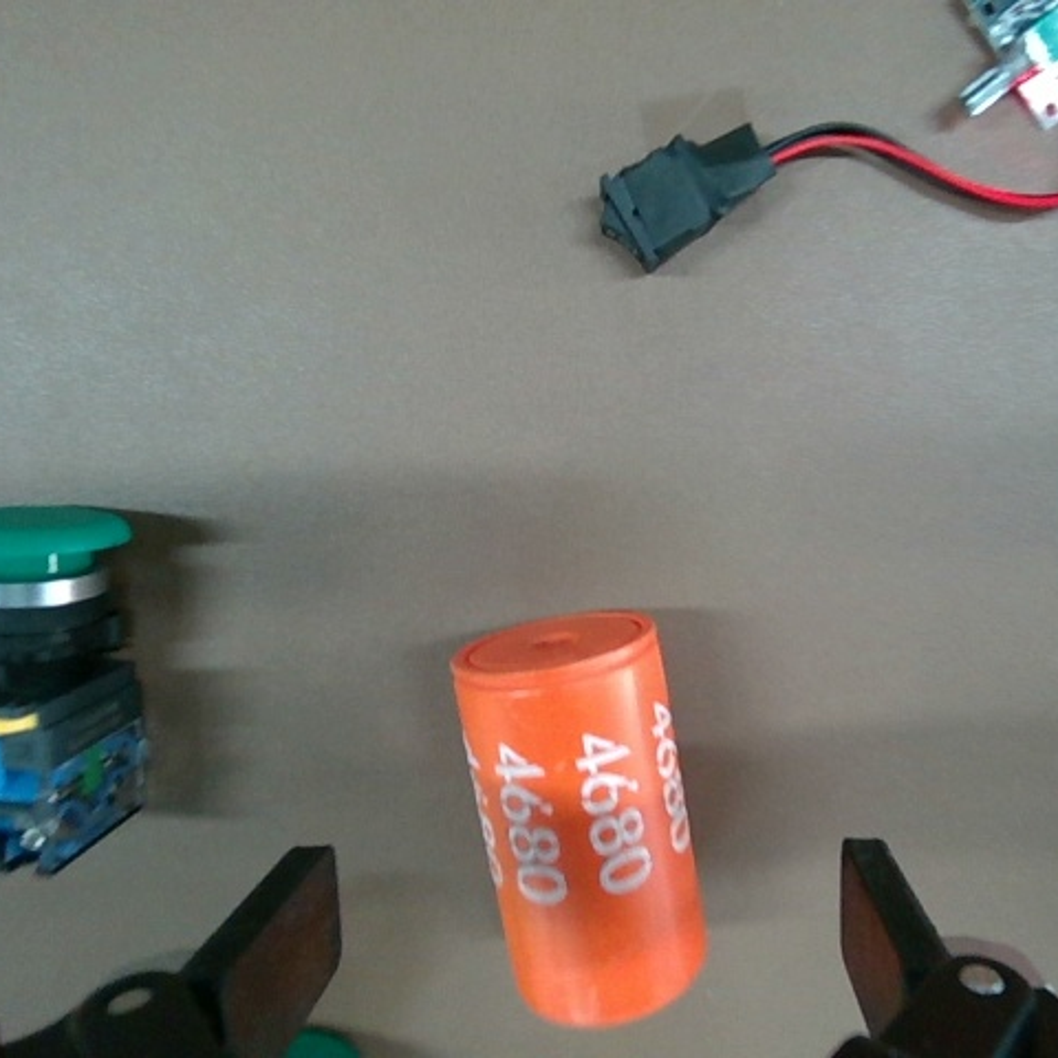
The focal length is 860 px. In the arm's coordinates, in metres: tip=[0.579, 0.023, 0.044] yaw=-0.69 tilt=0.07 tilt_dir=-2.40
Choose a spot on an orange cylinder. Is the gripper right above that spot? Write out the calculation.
Orange cylinder: at (583, 818)
Where the gripper would land: (598, 832)
Gap right in the picture ≈ -0.003 m
Gap up in the picture ≈ 0.004 m
Picture right, in the arm's axes = (cos(yaw), sin(yaw)) = (cos(-0.69), sin(-0.69)) = (0.771, -0.637)
Picture up, in the arm's axes = (-sin(yaw), cos(yaw)) = (0.637, 0.771)
Move = gap right * picture right + gap up * picture up = -0.003 * (0.771, -0.637) + 0.004 * (0.637, 0.771) = (0.000, 0.005) m
Target = tip + move = (0.579, 0.023) + (0.000, 0.005) = (0.579, 0.028) m
Length of the move = sqrt(0.000^2 + 0.005^2) = 0.005 m
Lined up (within 0.02 m)? 0.005 < 0.02, so yes
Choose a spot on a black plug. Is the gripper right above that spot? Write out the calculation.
Black plug: at (679, 190)
Where the gripper would land: (598, 832)
Gap right in the picture ≈ 0.020 m
Gap up in the picture ≈ 0.133 m
Picture right, in the arm's axes = (cos(yaw), sin(yaw)) = (cos(-0.69), sin(-0.69)) = (0.771, -0.637)
Picture up, in the arm's axes = (-sin(yaw), cos(yaw)) = (0.637, 0.771)
Move = gap right * picture right + gap up * picture up = 0.020 * (0.771, -0.637) + 0.133 * (0.637, 0.771) = (0.100, 0.090) m
Target = tip + move = (0.579, 0.023) + (0.100, 0.090) = (0.679, 0.113) m
Length of the move = sqrt(0.100^2 + 0.090^2) = 0.135 m
Lined up (within 0.02 m)? 0.135 >= 0.02, so no
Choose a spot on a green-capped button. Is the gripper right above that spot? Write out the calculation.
Green-capped button: at (27, 662)
Where the gripper would land: (598, 832)
Gap right in the picture ≈ -0.127 m
Gap up in the picture ≈ 0.034 m
Picture right, in the arm's axes = (cos(yaw), sin(yaw)) = (cos(-0.69), sin(-0.69)) = (0.771, -0.637)
Picture up, in the arm's axes = (-sin(yaw), cos(yaw)) = (0.637, 0.771)
Move = gap right * picture right + gap up * picture up = -0.127 * (0.771, -0.637) + 0.034 * (0.637, 0.771) = (-0.076, 0.107) m
Target = tip + move = (0.579, 0.023) + (-0.076, 0.107) = (0.503, 0.130) m
Length of the move = sqrt((-0.076)^2 + 0.107^2) = 0.131 m
Lined up (within 0.02 m)? 0.131 >= 0.02, so no
